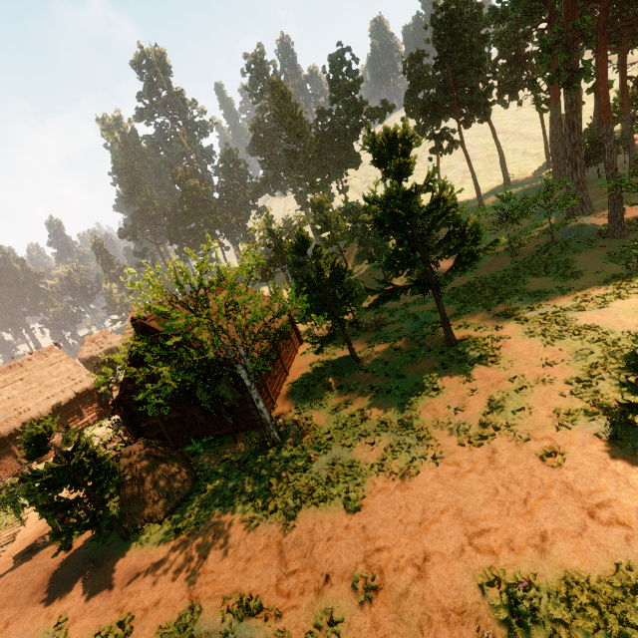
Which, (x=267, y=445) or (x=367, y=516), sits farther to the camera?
(x=267, y=445)

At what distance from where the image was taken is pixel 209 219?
68.8 meters

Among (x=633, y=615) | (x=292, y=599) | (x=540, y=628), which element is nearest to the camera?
(x=633, y=615)

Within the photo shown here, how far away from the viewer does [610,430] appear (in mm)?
9805

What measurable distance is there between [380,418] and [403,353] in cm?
508

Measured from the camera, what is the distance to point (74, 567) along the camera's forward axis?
42.2 ft

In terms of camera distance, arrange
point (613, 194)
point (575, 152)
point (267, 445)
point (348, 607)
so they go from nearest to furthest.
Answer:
point (348, 607) → point (267, 445) → point (613, 194) → point (575, 152)

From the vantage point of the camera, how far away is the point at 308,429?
15938mm

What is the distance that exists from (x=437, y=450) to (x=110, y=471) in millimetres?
12488

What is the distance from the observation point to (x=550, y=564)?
7.51 meters

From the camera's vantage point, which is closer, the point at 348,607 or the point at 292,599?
the point at 348,607

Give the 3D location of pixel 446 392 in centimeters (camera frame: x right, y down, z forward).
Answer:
(580, 334, 1455)

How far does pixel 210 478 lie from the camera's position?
1555 centimetres

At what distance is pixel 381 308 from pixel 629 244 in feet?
58.6

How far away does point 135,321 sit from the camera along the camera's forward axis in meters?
16.5

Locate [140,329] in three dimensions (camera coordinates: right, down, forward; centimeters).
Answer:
(-917, 54, 1634)

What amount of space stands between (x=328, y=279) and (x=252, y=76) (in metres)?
75.5

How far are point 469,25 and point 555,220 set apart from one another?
38.3 metres

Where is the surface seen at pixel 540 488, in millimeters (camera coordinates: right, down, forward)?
(6339, 4858, 9117)

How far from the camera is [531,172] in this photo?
5481 centimetres

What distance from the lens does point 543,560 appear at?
764 centimetres

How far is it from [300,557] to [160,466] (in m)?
7.88

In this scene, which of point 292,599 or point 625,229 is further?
point 625,229
